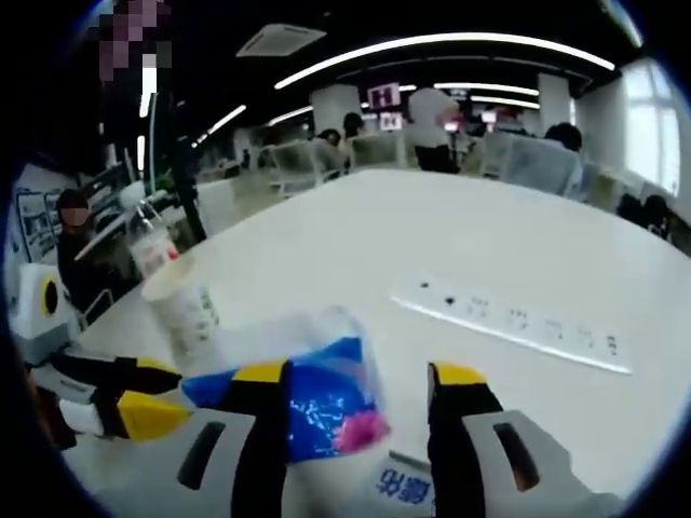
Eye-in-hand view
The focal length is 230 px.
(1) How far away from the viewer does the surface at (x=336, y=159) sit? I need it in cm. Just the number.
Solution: 185.0
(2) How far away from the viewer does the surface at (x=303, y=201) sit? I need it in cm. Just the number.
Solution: 56.8
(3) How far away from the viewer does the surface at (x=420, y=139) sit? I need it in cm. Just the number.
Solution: 218.0
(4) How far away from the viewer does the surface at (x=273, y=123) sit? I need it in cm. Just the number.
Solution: 424.9
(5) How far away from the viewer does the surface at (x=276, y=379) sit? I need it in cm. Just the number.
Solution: 8.9
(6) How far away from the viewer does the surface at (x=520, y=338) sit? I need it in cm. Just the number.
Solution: 15.3
